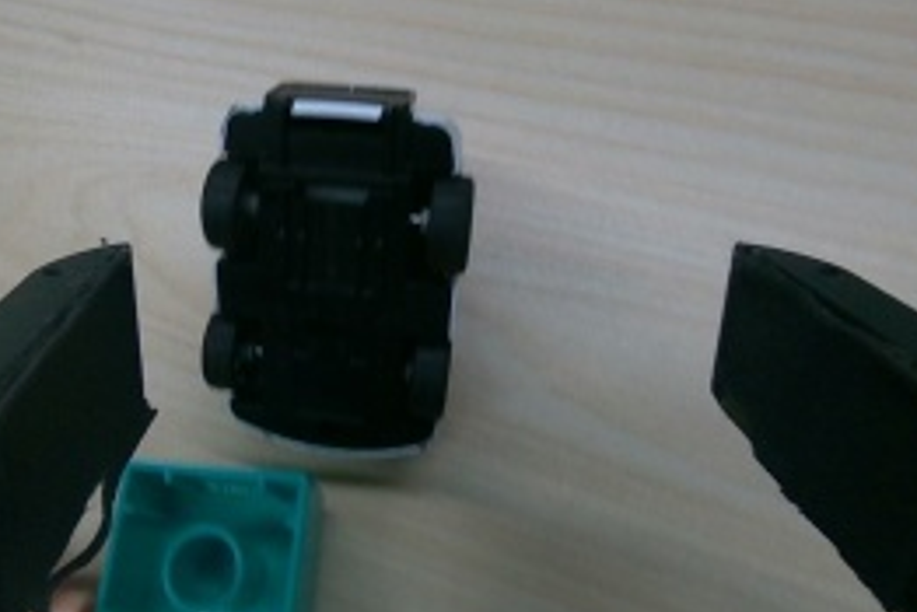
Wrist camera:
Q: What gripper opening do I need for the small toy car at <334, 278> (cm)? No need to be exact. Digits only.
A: 4
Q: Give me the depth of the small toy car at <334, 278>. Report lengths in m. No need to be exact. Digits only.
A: 0.13
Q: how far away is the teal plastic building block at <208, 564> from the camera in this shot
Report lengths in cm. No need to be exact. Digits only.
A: 13
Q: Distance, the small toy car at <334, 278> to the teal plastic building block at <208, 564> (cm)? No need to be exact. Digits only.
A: 5
